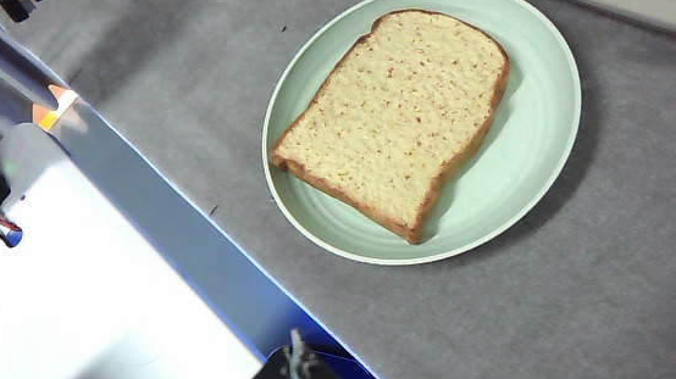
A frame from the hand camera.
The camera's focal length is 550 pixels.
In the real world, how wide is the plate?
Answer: 19.6 cm
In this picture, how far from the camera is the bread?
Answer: 35.4 cm
